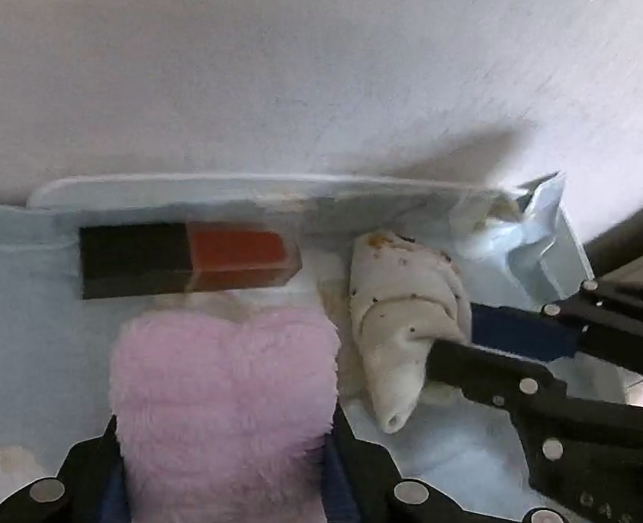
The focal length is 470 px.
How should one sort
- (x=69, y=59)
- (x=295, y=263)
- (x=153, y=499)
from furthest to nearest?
(x=295, y=263)
(x=69, y=59)
(x=153, y=499)

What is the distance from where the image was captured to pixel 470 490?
183 mm

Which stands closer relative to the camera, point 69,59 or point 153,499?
point 153,499

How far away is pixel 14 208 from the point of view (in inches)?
5.51

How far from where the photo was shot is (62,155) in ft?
0.488

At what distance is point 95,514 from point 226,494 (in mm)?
35

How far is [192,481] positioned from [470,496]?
14.6 centimetres

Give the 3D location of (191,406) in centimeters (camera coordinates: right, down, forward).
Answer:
(-2.6, 3.0, 8.9)

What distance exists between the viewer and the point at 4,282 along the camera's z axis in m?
0.135

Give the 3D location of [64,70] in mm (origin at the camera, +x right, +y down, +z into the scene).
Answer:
(-78, -65, 124)

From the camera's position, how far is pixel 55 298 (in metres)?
0.143

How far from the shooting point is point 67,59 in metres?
0.122

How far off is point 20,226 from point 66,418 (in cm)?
7.3

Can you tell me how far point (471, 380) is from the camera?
165mm

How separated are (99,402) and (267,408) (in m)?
0.074

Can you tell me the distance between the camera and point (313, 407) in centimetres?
9.7

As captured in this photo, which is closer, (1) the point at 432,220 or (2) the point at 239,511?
(2) the point at 239,511

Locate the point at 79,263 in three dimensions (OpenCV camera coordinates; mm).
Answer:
(-88, -1, 154)

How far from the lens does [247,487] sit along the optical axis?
0.092m

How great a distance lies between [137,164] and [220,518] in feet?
0.427

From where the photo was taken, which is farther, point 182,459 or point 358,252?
point 358,252

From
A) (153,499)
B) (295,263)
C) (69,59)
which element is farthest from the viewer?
(295,263)
